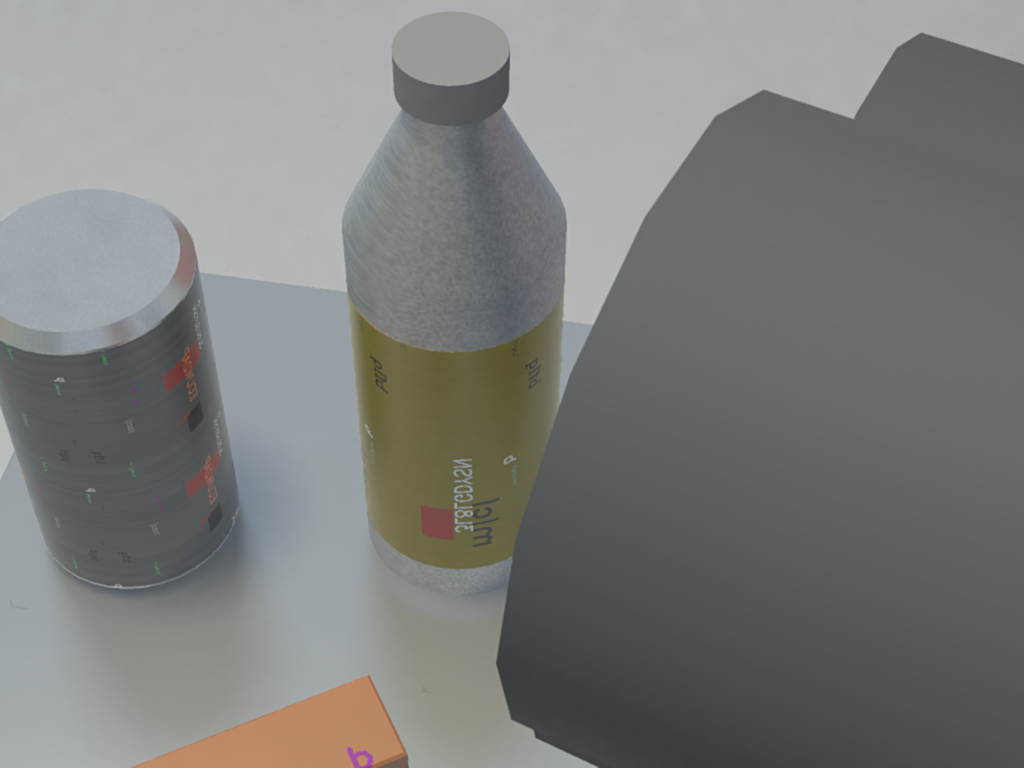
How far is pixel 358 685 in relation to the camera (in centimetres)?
45.8

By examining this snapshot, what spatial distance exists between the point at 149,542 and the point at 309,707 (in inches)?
4.76

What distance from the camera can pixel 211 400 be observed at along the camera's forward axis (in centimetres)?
53.7

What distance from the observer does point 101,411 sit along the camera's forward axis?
1.646ft

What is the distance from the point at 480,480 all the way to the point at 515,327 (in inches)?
2.52

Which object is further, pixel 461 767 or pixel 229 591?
pixel 229 591

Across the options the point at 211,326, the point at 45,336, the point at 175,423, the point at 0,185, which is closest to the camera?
the point at 45,336

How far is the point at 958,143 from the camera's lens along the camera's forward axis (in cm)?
34.1

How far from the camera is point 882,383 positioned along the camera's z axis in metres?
0.22

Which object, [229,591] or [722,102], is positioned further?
[722,102]

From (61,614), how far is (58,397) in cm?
10.0

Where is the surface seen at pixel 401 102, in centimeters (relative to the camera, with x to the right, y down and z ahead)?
(-2.8, -7.2, 44.6)

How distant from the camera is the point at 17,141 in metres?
2.01

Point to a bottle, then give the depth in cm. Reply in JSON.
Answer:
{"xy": [453, 312], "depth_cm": 47.1}

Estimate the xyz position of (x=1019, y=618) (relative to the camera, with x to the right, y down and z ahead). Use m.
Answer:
(0.062, 0.029, 0.213)

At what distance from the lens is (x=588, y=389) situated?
0.23 metres

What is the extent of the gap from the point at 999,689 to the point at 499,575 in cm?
36.1

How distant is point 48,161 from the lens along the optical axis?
78.31 inches
